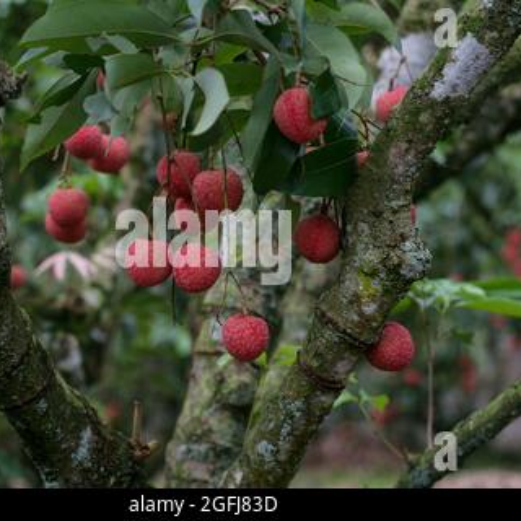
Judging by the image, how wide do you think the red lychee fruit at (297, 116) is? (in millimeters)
around 35 millimeters
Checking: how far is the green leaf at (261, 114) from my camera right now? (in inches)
around 40.1 inches
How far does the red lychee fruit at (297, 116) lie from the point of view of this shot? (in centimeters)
around 98.7 centimeters
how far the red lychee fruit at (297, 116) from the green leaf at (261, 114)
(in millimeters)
around 38 millimeters
